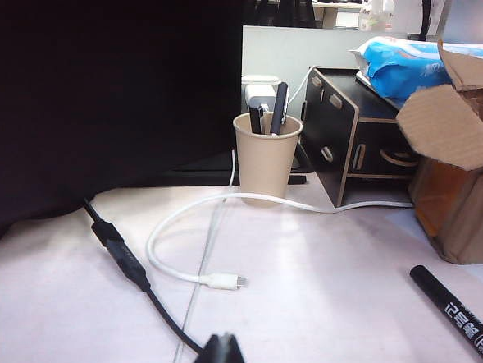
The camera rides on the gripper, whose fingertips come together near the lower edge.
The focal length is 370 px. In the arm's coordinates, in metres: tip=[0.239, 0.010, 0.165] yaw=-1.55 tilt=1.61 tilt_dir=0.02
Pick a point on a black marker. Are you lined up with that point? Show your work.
Black marker: pixel (463, 321)
Going straight down, the gripper lands: below the picture
Error right in the picture ≈ 0.171 m
Error up in the picture ≈ 0.144 m
Picture right, in the arm's axes = (cos(yaw), sin(yaw)) = (cos(-1.55), sin(-1.55)) = (0.021, -1.000)
Picture up, in the arm's axes = (-sin(yaw), cos(yaw)) = (1.000, 0.021)
Move = error right × picture right + error up × picture up = 0.171 × (0.021, -1.000) + 0.144 × (1.000, 0.021) = (0.148, -0.168) m
Target = tip + move = (0.239, 0.010) + (0.148, -0.168) = (0.387, -0.158) m
Length of the move = √(0.148² + (-0.168)²) = 0.224 m
Lined up (within 0.02 m)? 0.224 ≥ 0.02, so no
